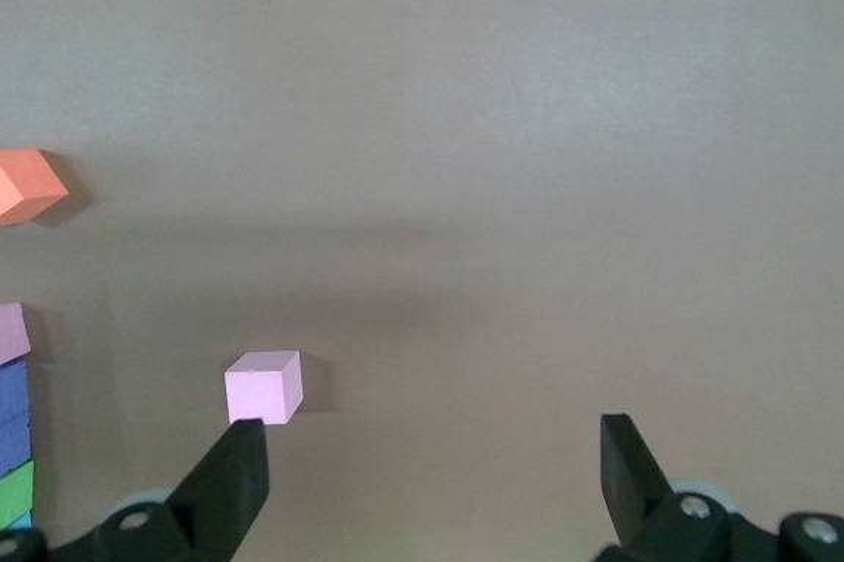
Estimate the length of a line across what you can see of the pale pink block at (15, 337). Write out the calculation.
Actual size ≈ 6.1 cm
Edge pixels: (15, 304), (15, 358)
Size in the image = 358 - 304 = 54 px
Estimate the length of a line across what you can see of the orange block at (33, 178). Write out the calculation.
Actual size ≈ 7.4 cm
Edge pixels: (33, 150), (33, 217)
Size in the image = 217 - 150 = 67 px
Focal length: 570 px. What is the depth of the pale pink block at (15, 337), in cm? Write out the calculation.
Distance from the camera = focal length · actual size / size in the image = 570 · 6.1 / 54 = 64.4 cm
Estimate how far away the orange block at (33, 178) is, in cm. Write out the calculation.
Distance from the camera = focal length · actual size / size in the image = 570 · 7.4 / 67 = 63.0 cm
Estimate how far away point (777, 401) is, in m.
0.639
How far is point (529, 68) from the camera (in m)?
0.599
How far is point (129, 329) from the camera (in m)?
0.655
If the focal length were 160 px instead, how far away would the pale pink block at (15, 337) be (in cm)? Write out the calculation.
Distance from the camera = focal length · actual size / size in the image = 160 · 6.1 / 54 = 18.1 cm
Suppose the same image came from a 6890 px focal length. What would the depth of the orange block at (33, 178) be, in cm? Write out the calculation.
Distance from the camera = focal length · actual size / size in the image = 6890 · 7.4 / 67 = 761.0 cm
